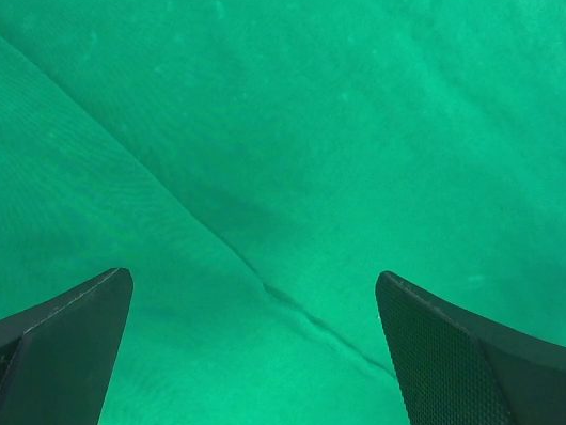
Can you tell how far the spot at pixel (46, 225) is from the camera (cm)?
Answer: 15.2 cm
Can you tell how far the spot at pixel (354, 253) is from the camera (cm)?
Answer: 20.6 cm
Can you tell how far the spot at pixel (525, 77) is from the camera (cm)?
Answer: 21.2 cm
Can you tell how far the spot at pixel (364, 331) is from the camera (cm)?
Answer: 22.3 cm
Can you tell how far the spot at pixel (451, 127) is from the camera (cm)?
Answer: 20.5 cm
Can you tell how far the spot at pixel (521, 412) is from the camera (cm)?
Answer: 6.9 cm
